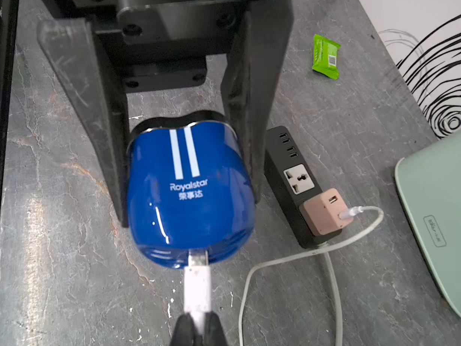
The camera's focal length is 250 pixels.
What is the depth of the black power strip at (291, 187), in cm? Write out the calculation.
True span ~ 5.7 cm
Edge pixels: (275, 196), (314, 176)
Apparent span = sqrt((314 - 275)**2 + (196 - 176)**2) = 44 px
Depth = focal length * true span / apparent span = 250 * 5.7 / 44 = 32.4 cm
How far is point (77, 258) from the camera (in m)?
0.281
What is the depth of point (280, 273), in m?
0.318
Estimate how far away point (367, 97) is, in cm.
47.0
